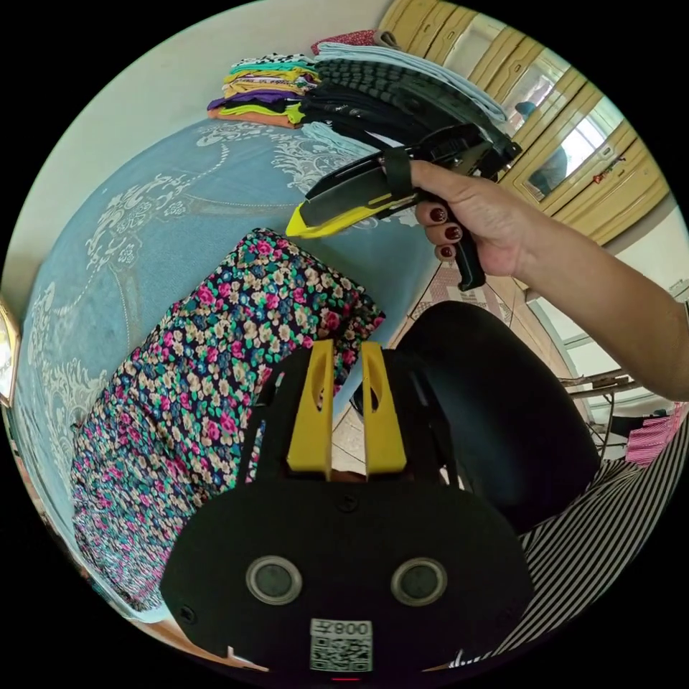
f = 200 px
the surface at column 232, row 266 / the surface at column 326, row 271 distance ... 4.5 inches
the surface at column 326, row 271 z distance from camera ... 9.1 inches
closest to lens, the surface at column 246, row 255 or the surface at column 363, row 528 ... the surface at column 363, row 528
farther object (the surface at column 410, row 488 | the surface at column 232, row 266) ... the surface at column 232, row 266
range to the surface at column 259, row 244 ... 8.5 inches
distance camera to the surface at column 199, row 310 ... 7.5 inches
